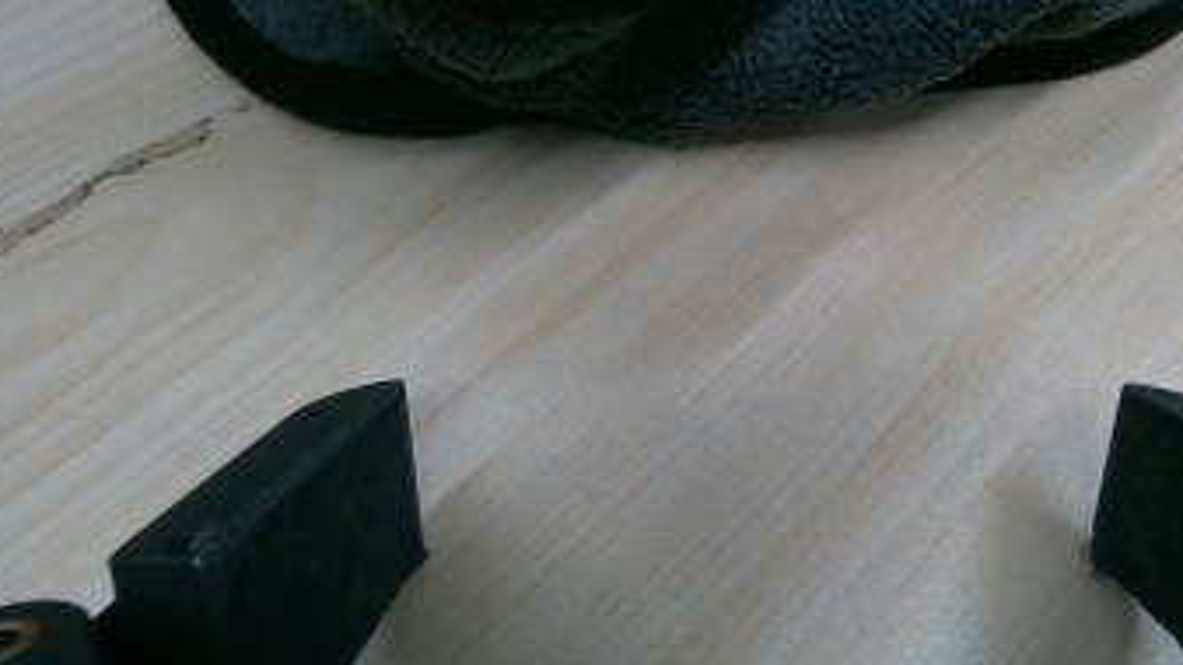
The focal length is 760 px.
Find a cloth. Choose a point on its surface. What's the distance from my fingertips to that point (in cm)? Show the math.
Where the fingertips would meet: at (754, 414), depth ≈ 11.4 cm
Cloth: at (701, 33), depth ≈ 12.0 cm
Ahead = object depth - fingertip depth = 12.0 - 11.4 = 0.6 cm
Right of the fingertips ≈ -0.8 cm
Down from the fingertips ≈ -6.0 cm
Distance = √(ahead² + right² + down²) = √(0.6² + (-0.8)² + (-6.0)²) = 6.1 cm
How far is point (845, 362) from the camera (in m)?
0.113
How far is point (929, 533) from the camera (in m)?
0.101
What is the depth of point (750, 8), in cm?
11.7
